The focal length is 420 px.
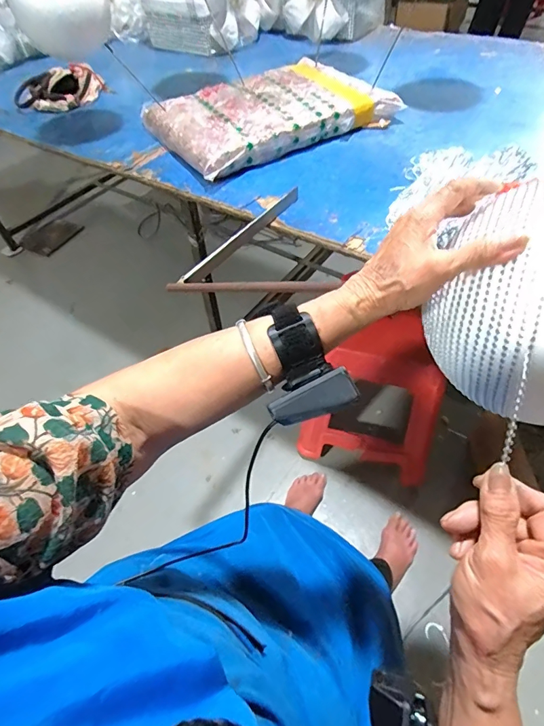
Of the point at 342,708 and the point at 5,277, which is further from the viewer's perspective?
the point at 5,277

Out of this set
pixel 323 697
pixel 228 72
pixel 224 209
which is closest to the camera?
pixel 323 697

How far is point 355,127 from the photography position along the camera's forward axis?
1.02 m

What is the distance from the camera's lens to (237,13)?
1.41m

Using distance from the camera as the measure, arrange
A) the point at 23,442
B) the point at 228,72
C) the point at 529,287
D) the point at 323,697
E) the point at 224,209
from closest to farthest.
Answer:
the point at 23,442, the point at 529,287, the point at 323,697, the point at 224,209, the point at 228,72

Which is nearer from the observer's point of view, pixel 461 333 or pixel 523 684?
pixel 461 333

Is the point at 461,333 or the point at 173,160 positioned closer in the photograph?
the point at 461,333

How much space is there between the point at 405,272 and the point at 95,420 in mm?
238

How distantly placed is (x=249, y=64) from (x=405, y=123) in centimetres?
64.1

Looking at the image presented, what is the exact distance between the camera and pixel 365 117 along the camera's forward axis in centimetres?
102.4

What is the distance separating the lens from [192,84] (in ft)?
5.00

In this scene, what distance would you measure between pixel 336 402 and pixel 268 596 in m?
0.37

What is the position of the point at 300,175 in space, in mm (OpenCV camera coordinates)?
(62, -405, 904)

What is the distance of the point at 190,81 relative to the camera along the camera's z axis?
151.9 cm

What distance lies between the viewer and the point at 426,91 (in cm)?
124.9

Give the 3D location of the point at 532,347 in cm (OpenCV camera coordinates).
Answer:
(17.1, -1.0, 27.4)

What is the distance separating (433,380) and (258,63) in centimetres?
122.9

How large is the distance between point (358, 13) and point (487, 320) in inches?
66.16

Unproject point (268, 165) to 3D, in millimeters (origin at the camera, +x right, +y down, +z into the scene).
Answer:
(-8, -441, 936)

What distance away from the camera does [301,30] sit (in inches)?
58.26

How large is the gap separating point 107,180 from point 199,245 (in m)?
1.71

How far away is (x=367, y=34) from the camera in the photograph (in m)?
1.57

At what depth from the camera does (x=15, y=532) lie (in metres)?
0.22
